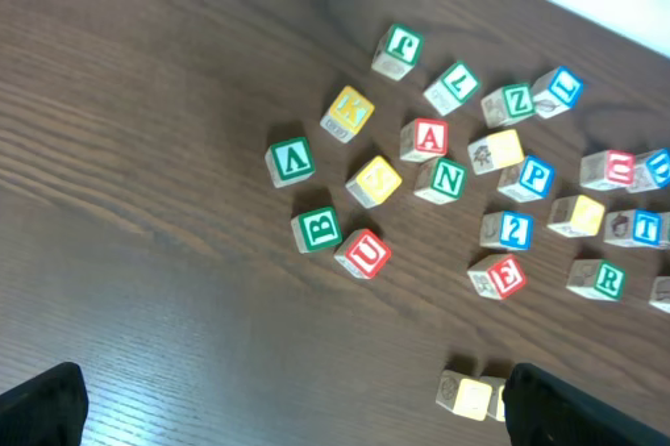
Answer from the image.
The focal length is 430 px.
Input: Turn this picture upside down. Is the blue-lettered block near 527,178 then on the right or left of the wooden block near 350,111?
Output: Left.
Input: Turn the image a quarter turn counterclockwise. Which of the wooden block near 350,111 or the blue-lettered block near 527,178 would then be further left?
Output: The wooden block.
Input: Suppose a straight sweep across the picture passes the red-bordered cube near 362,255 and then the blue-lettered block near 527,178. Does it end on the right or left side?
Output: Right.
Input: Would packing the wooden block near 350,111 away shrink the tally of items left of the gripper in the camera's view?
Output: No.
